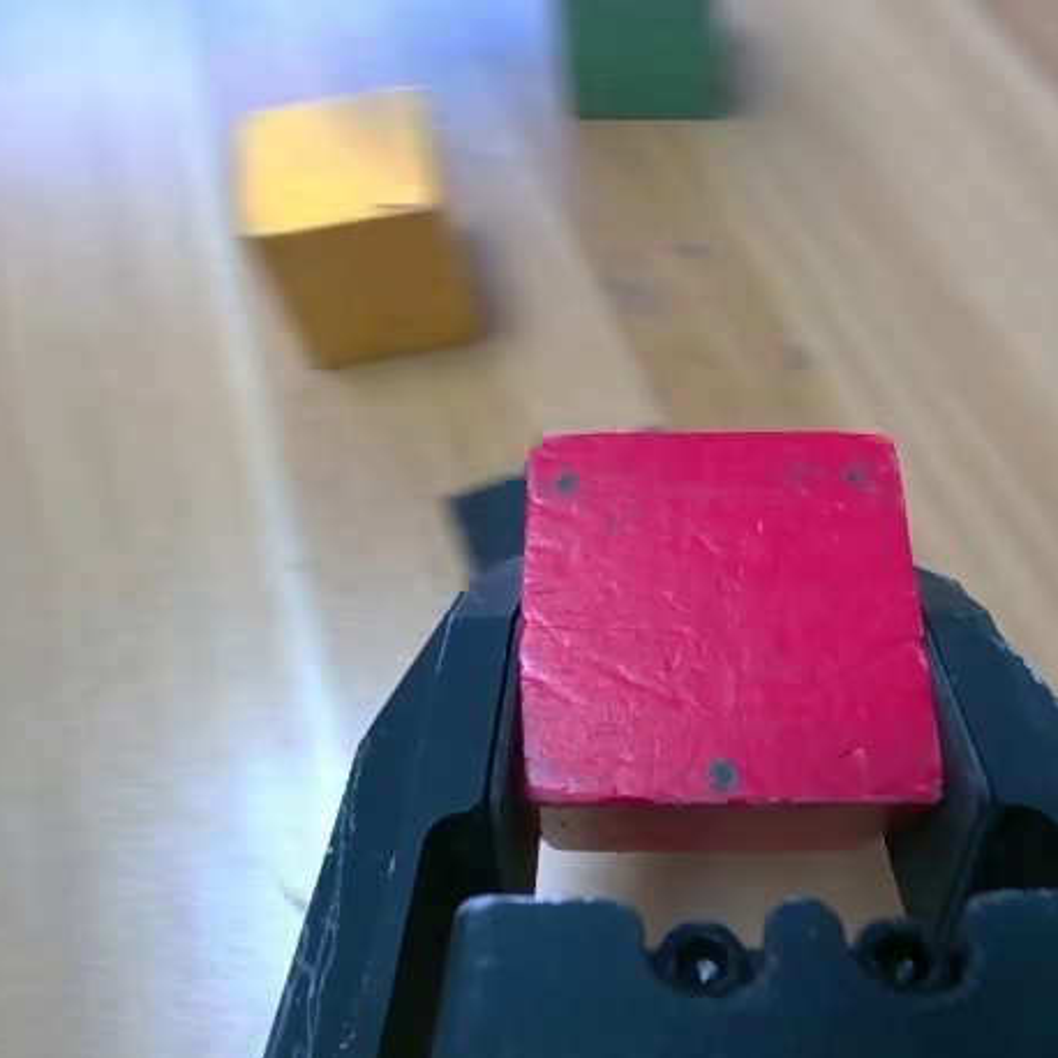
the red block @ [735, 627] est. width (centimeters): 4.0
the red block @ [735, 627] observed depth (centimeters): 9.0
